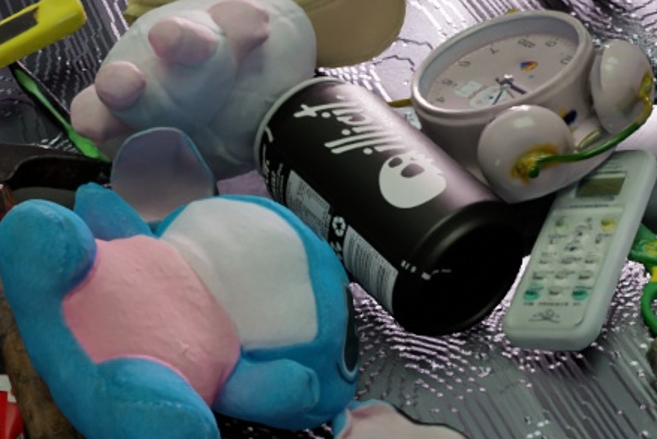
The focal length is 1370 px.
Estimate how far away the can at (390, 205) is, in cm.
71.0
